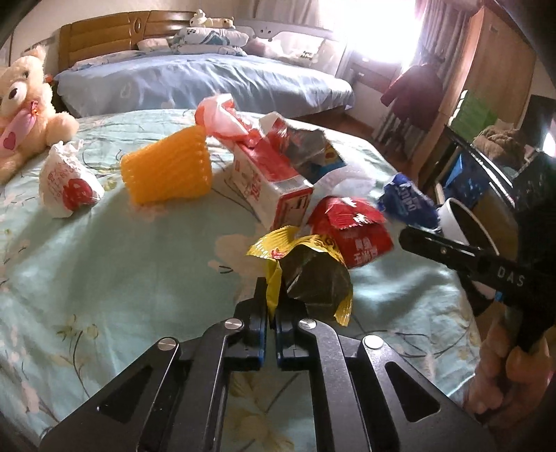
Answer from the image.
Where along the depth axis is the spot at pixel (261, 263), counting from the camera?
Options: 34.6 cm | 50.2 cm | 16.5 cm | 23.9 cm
16.5 cm
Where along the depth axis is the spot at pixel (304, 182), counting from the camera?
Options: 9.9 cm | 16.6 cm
16.6 cm
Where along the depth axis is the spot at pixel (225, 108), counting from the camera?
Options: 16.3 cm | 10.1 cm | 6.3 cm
16.3 cm
